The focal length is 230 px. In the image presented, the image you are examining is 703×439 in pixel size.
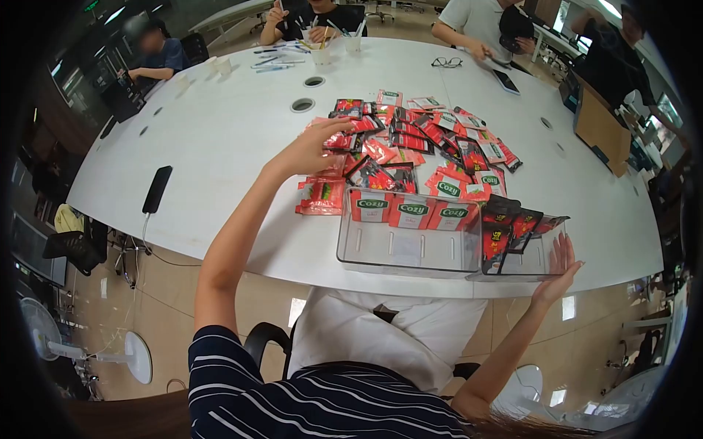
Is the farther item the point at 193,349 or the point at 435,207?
the point at 435,207

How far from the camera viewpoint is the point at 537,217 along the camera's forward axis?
0.296 metres

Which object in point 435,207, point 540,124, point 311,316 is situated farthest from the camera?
point 540,124

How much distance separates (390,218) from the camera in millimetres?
362

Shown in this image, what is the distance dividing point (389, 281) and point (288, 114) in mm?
461

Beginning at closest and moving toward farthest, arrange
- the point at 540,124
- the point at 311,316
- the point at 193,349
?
the point at 193,349 → the point at 311,316 → the point at 540,124

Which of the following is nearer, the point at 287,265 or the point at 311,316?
the point at 287,265

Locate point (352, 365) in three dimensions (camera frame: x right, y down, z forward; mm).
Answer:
(0, 333, 435)

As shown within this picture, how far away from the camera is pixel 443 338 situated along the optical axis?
478 mm

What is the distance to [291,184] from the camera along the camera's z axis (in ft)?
1.419

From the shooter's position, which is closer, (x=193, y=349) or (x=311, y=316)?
(x=193, y=349)

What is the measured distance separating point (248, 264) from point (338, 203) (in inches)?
7.62

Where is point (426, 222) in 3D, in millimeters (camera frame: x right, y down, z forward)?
(122, 6, 355)

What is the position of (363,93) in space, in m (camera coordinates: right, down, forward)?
(0.031, -0.339, 0.541)

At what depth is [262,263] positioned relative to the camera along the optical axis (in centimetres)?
36.0

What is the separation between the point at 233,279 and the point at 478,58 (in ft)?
3.436

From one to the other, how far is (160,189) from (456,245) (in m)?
0.717

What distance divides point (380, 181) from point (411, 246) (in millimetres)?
128

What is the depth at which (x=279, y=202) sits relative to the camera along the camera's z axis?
0.410 metres

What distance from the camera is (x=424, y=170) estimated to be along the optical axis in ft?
1.400

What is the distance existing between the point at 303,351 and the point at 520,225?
52.4cm

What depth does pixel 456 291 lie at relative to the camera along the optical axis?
33.4cm

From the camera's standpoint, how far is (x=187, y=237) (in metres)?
0.381
